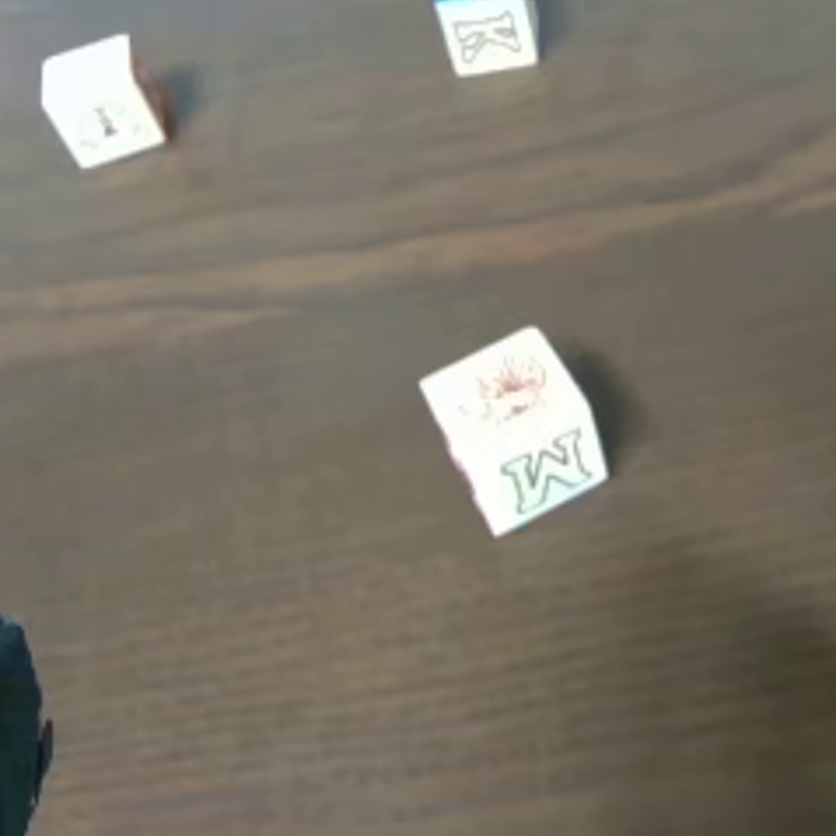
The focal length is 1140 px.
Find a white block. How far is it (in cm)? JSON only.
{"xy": [99, 103], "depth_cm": 37.6}
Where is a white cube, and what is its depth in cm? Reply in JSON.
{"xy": [487, 12], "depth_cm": 37.3}
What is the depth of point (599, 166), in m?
0.347
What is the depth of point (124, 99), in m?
0.377
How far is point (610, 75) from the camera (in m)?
0.377
